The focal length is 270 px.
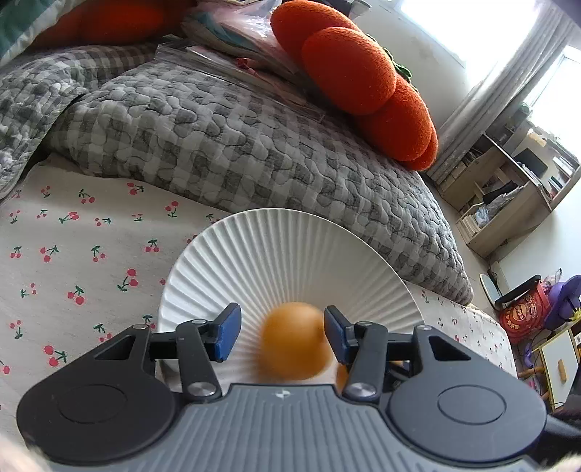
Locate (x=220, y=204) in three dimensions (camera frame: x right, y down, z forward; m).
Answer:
(-0.056, -0.041, 0.243)

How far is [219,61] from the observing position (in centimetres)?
29.7

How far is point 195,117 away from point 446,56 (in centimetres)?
233.1

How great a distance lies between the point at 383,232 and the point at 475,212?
1.92m

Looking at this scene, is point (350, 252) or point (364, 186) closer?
point (350, 252)

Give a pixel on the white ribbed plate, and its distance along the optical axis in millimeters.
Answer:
[291,235], 216 millimeters

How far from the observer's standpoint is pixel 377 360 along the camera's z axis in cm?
7.3

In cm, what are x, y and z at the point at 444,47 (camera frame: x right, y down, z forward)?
(128.6, -159.4, 139.8)

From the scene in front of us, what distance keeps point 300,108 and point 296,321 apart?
286mm

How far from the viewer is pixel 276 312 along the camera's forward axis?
0.511 feet

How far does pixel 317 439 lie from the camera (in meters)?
0.04

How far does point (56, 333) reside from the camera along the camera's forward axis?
0.12 metres

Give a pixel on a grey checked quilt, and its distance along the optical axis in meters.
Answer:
(236, 145), 0.227 meters

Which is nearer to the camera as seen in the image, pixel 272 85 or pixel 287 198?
pixel 287 198

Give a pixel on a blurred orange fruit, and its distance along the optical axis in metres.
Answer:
[294,340], 0.144 metres

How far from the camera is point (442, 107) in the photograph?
174.7 cm

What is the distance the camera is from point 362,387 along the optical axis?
6.1cm

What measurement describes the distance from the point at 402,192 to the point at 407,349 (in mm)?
270

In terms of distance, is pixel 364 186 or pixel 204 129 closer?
pixel 204 129

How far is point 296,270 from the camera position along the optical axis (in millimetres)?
215
